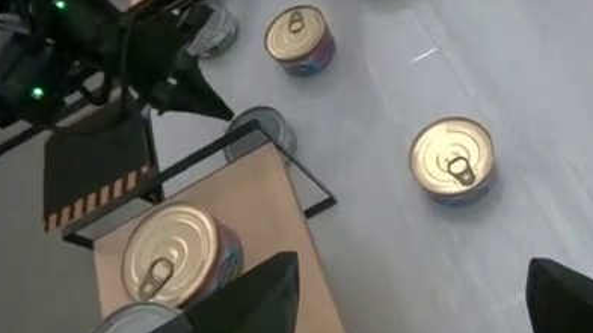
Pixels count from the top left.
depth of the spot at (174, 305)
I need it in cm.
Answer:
36.2 cm
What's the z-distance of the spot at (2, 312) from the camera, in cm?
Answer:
201.1 cm
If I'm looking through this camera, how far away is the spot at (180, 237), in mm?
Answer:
387 mm
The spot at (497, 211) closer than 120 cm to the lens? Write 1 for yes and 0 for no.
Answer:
1
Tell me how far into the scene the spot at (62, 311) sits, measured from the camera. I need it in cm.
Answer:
187.0 cm
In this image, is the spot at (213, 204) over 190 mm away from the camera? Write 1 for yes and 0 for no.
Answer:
1
